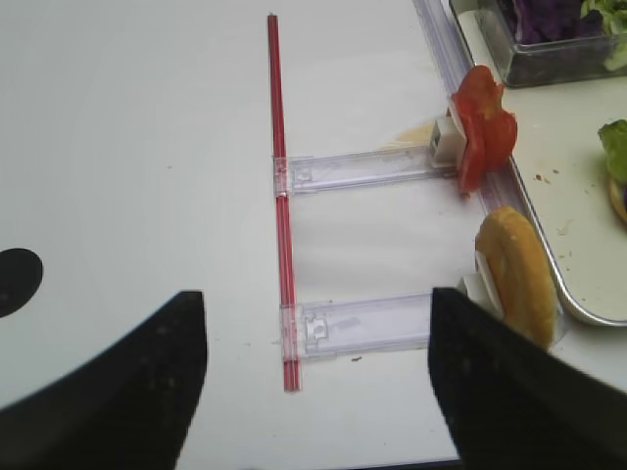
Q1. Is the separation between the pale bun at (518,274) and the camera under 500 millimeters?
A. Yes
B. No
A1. A

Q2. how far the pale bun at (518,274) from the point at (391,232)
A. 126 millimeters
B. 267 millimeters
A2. A

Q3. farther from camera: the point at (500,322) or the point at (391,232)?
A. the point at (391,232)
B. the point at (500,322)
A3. A

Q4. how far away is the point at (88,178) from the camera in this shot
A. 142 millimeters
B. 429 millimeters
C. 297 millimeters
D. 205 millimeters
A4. B

